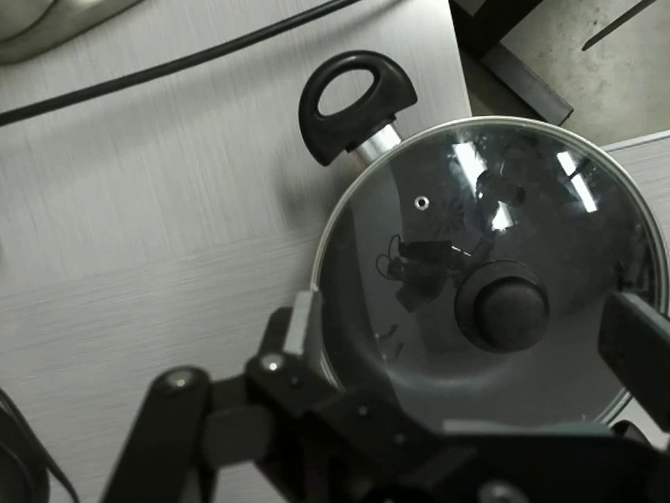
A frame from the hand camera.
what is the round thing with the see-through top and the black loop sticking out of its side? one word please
pot
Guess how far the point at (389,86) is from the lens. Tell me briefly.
Around 34.8 centimetres.
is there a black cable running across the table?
yes, near the top left
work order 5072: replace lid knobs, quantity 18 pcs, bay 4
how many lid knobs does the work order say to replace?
the work order says to replace 18 pcs.
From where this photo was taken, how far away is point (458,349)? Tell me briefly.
36.1 centimetres.
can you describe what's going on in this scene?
a robot gripper is over a pot with a glass lid, which sits on a pale grey surface with a brushed look. a black cable crosses the upper left, and part of a shiny metallic object shows in the top left corner. bright lights are reflected in the lid.
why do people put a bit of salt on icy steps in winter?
salt lowers the freezing point of water, so it helps the ice melt and makes the steps less slippery.
